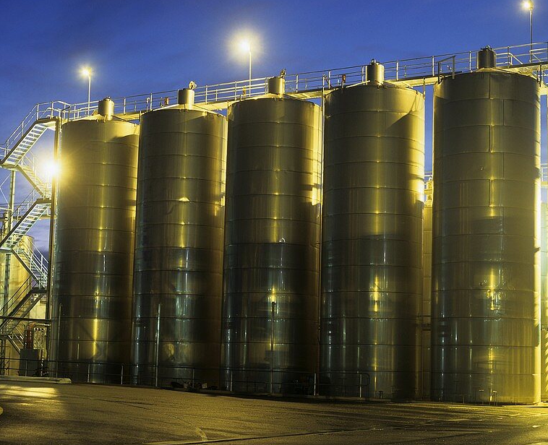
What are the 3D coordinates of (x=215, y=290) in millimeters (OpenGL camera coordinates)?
(-3131, -3678, -48581)

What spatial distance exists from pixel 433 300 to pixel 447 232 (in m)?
3.21

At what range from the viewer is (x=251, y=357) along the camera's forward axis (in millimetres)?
43708

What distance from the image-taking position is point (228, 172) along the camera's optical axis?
4651cm

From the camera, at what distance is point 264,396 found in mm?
39561

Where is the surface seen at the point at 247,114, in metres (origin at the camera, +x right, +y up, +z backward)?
(-1.34, 5.51, -46.04)

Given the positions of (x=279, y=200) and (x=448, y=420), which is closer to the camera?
(x=448, y=420)

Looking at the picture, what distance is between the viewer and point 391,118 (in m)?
42.8

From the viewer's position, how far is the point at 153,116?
4993cm

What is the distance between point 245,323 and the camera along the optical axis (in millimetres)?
44162

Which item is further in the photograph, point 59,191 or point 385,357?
point 59,191

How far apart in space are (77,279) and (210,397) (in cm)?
1870

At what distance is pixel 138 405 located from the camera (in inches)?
1082

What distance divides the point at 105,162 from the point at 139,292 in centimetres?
844

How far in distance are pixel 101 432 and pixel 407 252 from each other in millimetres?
25185

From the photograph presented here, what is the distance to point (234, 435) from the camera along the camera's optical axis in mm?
20054

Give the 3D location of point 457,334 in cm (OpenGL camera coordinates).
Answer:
(814, -497, -3969)

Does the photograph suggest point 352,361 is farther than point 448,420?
Yes

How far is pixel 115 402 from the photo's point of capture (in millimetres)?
28273

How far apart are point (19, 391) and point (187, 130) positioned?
21.0 meters

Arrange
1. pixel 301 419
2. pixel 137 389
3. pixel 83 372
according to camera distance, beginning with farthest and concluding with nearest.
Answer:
pixel 83 372
pixel 137 389
pixel 301 419

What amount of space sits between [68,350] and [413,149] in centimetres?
2211

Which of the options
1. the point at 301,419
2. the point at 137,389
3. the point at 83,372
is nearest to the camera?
the point at 301,419
